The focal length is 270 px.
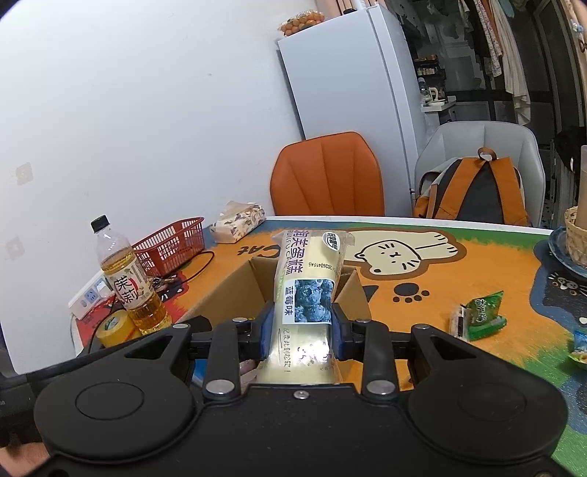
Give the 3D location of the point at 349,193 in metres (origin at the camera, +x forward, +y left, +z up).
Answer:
(1.139, -0.203, 0.205)

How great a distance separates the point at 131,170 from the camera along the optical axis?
0.704 m

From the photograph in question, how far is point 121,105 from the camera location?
2.088ft

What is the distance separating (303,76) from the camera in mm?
1103

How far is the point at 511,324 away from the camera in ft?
0.819

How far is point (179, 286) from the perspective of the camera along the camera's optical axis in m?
0.560

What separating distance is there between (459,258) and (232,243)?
0.533 metres

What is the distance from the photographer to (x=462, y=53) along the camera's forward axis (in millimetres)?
2136

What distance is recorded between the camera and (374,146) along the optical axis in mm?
1110

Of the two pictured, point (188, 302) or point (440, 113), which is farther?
point (440, 113)

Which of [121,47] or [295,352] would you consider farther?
[121,47]

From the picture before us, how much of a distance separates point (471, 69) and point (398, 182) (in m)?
2.440

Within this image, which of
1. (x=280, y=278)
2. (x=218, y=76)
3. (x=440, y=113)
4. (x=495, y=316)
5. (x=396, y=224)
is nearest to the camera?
(x=280, y=278)

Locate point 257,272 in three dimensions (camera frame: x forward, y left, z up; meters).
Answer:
(0.359, 0.058, -0.040)

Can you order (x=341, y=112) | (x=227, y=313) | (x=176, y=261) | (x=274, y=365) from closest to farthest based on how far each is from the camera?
(x=274, y=365) → (x=227, y=313) → (x=176, y=261) → (x=341, y=112)

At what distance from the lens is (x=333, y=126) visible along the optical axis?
3.820 ft

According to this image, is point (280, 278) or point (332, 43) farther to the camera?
point (332, 43)

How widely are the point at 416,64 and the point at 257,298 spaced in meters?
3.152

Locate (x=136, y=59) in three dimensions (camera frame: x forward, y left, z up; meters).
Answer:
(0.632, 0.544, 0.602)

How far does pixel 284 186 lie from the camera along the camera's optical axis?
3.795 feet

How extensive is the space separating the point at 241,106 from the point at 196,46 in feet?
1.075

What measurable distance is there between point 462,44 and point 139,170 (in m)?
3.404

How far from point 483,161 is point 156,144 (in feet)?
3.362
